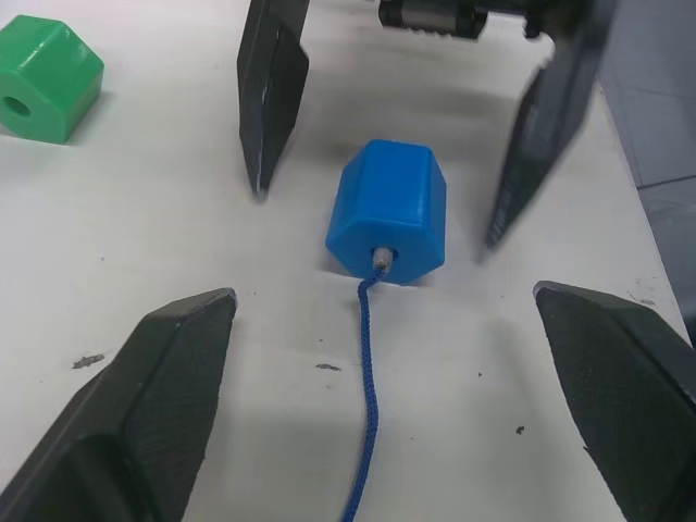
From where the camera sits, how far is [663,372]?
6.1 cm

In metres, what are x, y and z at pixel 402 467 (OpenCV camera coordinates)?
(0.013, 0.048, 0.098)

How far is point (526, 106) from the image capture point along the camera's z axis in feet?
0.388

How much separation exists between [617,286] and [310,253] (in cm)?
9.3

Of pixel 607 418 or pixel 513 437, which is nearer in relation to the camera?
pixel 607 418

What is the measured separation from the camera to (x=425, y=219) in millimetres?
104

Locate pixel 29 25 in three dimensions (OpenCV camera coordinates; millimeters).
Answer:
(-103, -76, 138)

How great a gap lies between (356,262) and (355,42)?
0.103 m

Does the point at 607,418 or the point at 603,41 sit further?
the point at 603,41

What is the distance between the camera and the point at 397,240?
0.107 m

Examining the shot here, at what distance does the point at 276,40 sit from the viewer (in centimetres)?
12.7

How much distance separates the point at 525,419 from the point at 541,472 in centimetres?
1.2

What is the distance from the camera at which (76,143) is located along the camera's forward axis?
0.488 ft

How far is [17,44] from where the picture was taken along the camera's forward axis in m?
0.132

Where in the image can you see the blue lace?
[368, 401]

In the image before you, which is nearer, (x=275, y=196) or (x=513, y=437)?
(x=513, y=437)

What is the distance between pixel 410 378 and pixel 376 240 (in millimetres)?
36

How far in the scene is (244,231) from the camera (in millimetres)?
132
